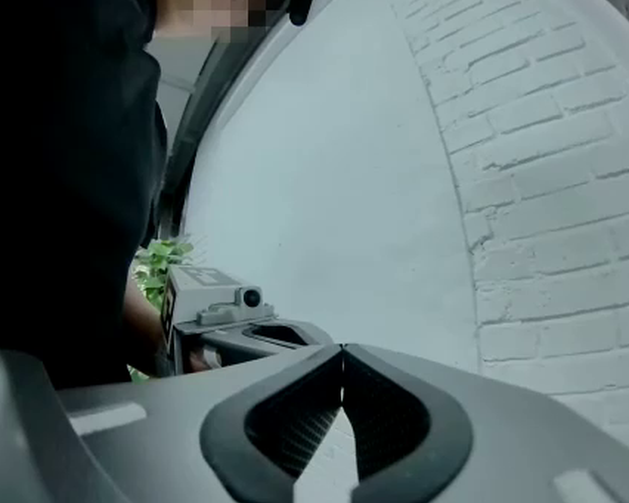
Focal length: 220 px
What's the camera depth reading for point (371, 177)?
around 19.2 inches
What distance separates point (270, 55) from the camera?
around 41.8 inches
Quick one: depth of point (327, 145)?
around 24.5 inches
Give me the depth of point (480, 362).
around 11.2 inches
